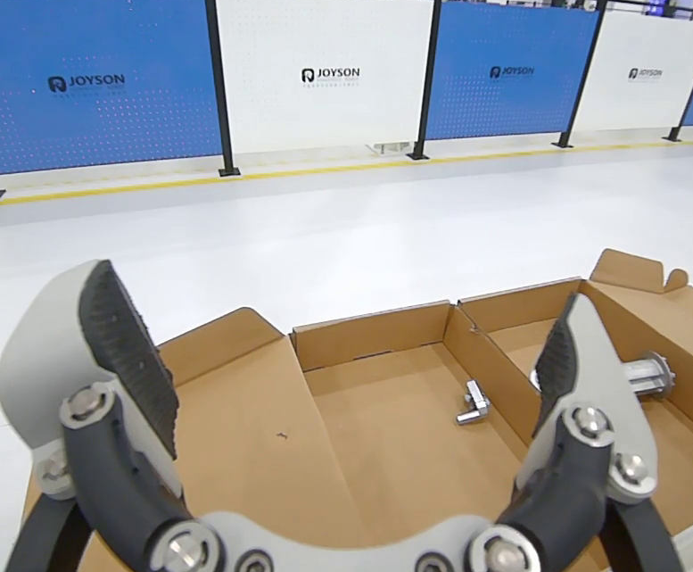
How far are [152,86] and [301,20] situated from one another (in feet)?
3.19

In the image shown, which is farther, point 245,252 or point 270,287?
point 245,252

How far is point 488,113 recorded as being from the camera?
333.2 cm

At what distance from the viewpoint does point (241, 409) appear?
0.41m

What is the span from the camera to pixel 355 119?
3.00 m

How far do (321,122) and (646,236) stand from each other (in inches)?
83.57

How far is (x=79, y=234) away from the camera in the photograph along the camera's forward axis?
2104 millimetres

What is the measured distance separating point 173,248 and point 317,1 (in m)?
1.72

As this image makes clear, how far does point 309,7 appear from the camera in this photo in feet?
8.16

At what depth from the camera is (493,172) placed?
122.03 inches

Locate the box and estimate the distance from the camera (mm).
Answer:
(375, 418), 466 mm

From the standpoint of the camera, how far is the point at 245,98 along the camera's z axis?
2.67 m

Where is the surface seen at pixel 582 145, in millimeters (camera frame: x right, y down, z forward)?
(2143, -1276, 3813)

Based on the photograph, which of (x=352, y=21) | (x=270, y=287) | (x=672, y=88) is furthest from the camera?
(x=672, y=88)

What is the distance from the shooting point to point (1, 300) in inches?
65.04

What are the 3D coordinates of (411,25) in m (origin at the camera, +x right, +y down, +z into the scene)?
(0.429, -1.710, 2.738)

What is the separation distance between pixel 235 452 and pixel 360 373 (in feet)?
0.61

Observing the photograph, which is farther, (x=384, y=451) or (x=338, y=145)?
(x=338, y=145)
